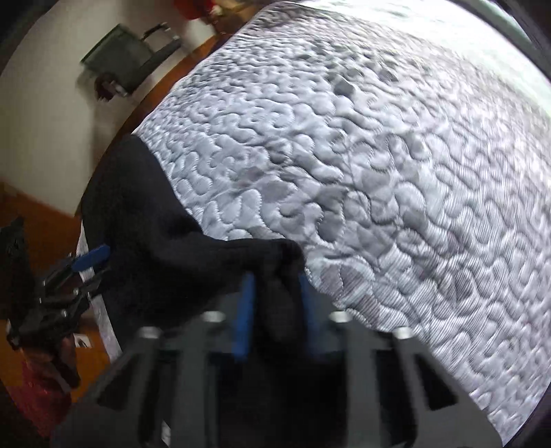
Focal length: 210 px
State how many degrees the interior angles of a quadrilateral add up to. The interior angles of a quadrilateral add up to 360 degrees.
I'd like the distance from the camera to the spot at pixel (273, 63). [cm] Just the number. 24.3
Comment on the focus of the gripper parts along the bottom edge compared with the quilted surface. The gripper parts at the bottom are blurry, while the quilted surface is fairly sharp.
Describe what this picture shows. A wrist or hand-held gripper camera looks down at a dark piece of fabric lying on a grey quilted cover, with the blurry gripper jaws at the bottom and a dim floor area at the upper left.
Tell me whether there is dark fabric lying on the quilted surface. Yes, a dark piece of fabric is lying on it.
